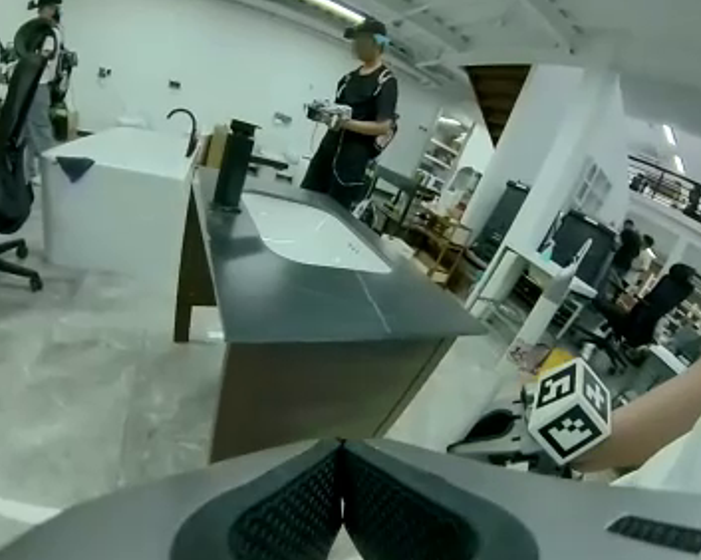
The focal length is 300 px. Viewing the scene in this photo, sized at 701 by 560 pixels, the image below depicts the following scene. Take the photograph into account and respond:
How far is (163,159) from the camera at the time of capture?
1436 millimetres

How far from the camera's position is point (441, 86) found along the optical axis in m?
4.662

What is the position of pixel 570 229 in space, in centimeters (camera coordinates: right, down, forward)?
(195.5, -46.2, 233.9)

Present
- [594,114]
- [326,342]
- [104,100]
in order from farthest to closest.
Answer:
[104,100] → [594,114] → [326,342]

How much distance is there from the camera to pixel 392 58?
4235mm

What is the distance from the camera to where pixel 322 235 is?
27.94 inches

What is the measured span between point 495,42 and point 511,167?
5.586 ft

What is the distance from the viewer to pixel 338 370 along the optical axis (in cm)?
47.6

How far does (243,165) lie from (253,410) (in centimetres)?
44.7

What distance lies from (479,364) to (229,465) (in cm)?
216.2

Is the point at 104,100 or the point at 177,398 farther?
the point at 104,100

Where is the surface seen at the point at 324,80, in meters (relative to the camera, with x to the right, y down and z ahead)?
(-0.376, -3.130, 4.222)

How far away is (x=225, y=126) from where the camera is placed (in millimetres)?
3708

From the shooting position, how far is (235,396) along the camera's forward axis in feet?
1.313

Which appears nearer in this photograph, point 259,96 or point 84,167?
point 84,167

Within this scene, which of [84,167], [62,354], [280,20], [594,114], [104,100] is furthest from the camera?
[280,20]

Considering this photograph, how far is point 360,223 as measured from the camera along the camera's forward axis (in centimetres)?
92.7

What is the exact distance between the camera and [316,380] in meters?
0.463

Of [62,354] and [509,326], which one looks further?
[509,326]

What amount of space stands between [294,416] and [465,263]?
2.852 meters

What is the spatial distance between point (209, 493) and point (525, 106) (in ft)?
12.831

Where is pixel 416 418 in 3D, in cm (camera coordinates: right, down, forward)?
(31.1, 64.4, 131.3)

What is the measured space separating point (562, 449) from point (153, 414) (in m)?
1.075
